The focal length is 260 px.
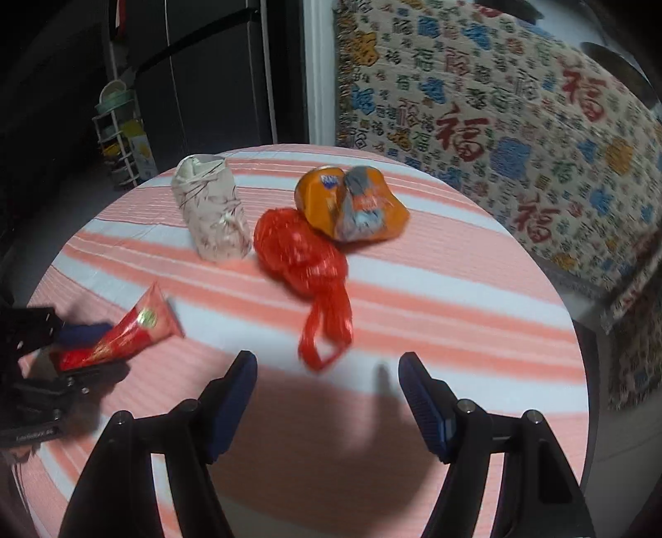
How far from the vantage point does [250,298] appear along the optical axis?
0.178 meters

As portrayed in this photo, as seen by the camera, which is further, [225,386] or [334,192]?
[334,192]

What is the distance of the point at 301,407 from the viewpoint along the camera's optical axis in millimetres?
132

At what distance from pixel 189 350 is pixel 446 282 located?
19.7cm

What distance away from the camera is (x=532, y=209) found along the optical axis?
421 millimetres

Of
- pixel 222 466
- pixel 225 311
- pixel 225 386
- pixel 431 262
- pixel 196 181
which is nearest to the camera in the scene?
pixel 225 386

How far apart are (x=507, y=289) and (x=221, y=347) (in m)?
0.231

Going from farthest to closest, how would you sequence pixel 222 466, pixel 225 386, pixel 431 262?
pixel 431 262 → pixel 222 466 → pixel 225 386

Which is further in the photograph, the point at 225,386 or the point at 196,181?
the point at 196,181

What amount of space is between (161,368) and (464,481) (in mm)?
177

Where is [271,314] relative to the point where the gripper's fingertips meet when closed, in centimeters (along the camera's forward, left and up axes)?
(4.1, 3.8, 1.7)

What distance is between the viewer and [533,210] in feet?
1.381

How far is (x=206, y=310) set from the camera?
0.172 m

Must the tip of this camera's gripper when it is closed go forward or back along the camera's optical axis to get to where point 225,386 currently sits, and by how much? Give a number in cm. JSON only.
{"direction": "back", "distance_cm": 4.5}

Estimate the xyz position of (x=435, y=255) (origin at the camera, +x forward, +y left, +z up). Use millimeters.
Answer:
(204, -95, 27)

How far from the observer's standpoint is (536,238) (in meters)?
0.462

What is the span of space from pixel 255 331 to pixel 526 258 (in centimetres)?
26.7

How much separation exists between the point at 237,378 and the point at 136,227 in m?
0.269

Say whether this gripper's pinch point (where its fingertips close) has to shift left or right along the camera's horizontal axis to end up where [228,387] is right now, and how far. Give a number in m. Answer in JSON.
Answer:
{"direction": "left", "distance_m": 0.036}

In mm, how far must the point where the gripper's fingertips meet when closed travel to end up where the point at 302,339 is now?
28

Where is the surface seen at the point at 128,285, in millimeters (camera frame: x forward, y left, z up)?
(186, 184, 1)

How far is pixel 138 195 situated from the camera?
29.4cm

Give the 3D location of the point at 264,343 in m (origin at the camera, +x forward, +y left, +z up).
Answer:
(0.157, 0.039, -0.036)

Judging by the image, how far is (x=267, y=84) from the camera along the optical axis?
49.2 centimetres

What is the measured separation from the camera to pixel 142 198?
28.6 cm

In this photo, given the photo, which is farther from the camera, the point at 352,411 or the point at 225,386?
the point at 352,411

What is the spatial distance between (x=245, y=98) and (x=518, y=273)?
748 mm
